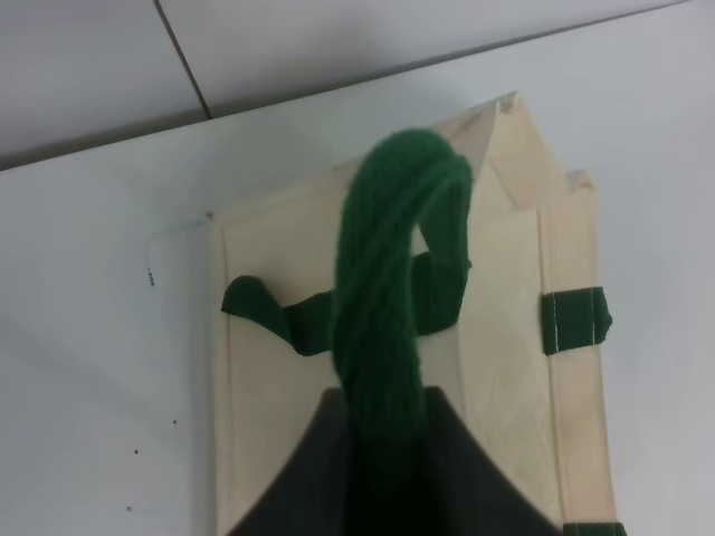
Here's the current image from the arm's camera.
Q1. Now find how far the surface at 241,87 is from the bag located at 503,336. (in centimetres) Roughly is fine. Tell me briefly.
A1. Between the bag located at 503,336 and the surface at 241,87, the distance is 31 cm.

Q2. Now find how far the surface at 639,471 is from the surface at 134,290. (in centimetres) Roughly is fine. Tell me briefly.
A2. Between the surface at 134,290 and the surface at 639,471, the distance is 39 cm.

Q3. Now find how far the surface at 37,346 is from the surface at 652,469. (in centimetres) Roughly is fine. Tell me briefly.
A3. Between the surface at 652,469 and the surface at 37,346, the distance is 45 cm.

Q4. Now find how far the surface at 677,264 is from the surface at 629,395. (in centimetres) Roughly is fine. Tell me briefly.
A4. Between the surface at 629,395 and the surface at 677,264, the distance is 11 cm.

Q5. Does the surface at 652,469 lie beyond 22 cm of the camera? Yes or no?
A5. Yes.

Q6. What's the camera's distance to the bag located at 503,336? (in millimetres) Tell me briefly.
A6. The distance from the camera to the bag located at 503,336 is 469 mm.

